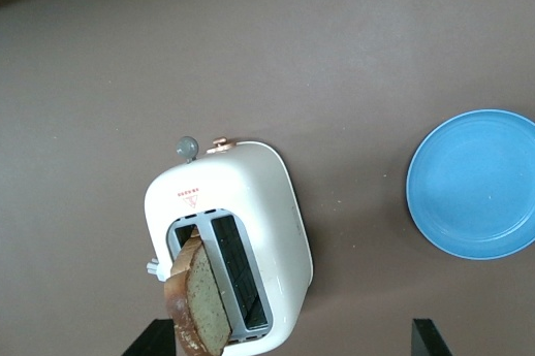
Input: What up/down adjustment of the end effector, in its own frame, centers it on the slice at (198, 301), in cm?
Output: 7.5 centimetres down.
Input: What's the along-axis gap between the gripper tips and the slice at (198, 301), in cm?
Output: 20.5 centimetres.
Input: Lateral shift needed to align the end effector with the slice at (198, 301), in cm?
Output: 10.5 centimetres left.
